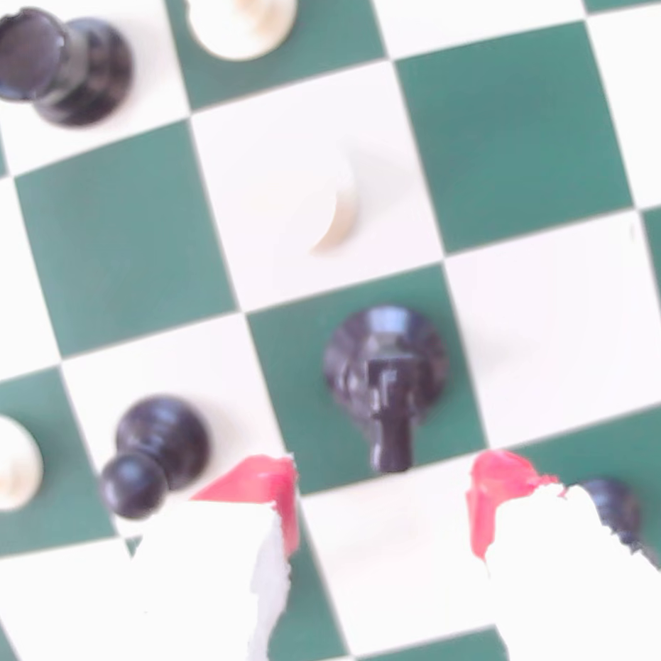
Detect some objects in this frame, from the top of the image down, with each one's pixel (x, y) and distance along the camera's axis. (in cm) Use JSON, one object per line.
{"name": "white chess piece", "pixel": [324, 214], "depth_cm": 13.5}
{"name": "black chess piece", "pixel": [387, 365], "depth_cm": 12.2}
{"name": "black chess piece", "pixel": [162, 443], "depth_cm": 14.8}
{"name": "black chess piece", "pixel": [617, 505], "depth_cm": 15.8}

